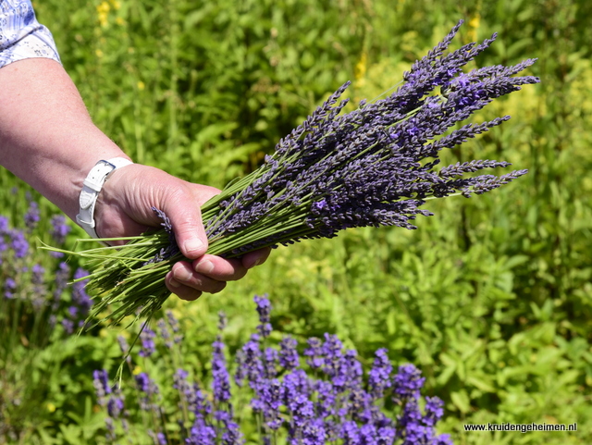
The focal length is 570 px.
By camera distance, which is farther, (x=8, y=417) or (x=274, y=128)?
(x=274, y=128)

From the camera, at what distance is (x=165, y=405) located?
8.13 ft

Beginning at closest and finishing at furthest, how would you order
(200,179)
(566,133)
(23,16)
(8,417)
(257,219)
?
(257,219) → (23,16) → (8,417) → (566,133) → (200,179)

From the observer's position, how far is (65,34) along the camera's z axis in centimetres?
392

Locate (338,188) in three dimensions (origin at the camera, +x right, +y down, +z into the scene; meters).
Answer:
(0.11, -0.09, 1.42)

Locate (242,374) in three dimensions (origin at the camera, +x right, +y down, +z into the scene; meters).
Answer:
(-0.19, 0.54, 2.02)

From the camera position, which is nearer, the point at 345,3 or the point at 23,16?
the point at 23,16

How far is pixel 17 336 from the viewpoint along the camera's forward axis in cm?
300

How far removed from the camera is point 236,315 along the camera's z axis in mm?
2906

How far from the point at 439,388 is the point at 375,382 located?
96 centimetres

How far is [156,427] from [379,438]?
890 mm

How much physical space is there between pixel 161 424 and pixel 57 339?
2.45ft

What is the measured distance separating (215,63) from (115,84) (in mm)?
792

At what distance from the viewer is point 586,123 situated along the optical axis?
10.7ft

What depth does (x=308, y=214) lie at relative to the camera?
4.80 feet

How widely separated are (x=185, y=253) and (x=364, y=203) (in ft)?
1.61

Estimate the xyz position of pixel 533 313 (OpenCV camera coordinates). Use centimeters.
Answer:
(131, 50, 313)

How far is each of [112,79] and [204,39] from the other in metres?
0.80

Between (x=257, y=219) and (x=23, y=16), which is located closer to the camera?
(x=257, y=219)

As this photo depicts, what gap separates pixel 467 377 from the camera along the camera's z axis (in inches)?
101

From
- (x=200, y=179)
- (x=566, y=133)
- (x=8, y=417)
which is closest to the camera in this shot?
(x=8, y=417)

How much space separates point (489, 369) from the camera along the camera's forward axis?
8.87ft

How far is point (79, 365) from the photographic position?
281cm
